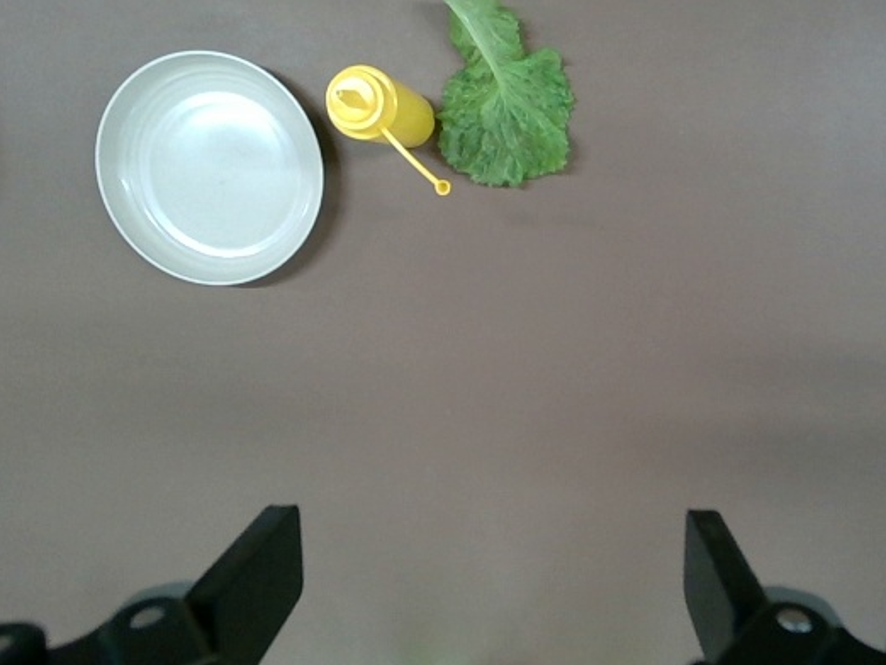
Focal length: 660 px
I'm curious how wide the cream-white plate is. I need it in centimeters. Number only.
19.8

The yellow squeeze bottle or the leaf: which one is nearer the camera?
yellow squeeze bottle

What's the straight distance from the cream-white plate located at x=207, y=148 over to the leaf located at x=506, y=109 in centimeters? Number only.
26.7

